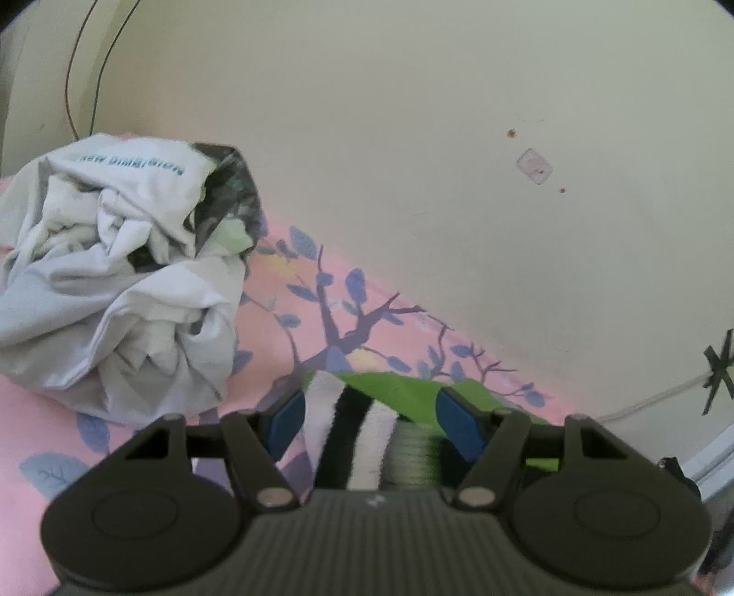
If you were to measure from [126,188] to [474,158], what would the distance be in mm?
307

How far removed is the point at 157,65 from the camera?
0.919 feet

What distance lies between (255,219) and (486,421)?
25.9 centimetres

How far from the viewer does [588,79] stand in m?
0.237

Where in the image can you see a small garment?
(367, 413)

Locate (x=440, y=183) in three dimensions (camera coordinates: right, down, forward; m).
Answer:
(0.070, -0.133, 0.330)

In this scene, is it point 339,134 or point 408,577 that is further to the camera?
point 339,134

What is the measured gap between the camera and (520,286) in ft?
1.222

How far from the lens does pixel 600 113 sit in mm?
253

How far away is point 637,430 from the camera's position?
44.9 cm

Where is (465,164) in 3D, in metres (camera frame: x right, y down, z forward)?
(0.095, -0.149, 0.316)

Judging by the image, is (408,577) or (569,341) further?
(569,341)

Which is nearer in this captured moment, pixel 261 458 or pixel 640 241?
pixel 261 458

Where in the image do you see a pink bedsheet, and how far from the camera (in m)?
(294,311), 0.286 m

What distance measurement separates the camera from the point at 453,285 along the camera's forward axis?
1.276 feet

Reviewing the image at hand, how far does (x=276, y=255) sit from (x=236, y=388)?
175 millimetres

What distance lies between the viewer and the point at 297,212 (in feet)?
1.218

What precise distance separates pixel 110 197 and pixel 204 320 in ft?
0.311

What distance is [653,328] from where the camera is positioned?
1.176ft

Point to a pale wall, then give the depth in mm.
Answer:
[459, 137], 302 mm
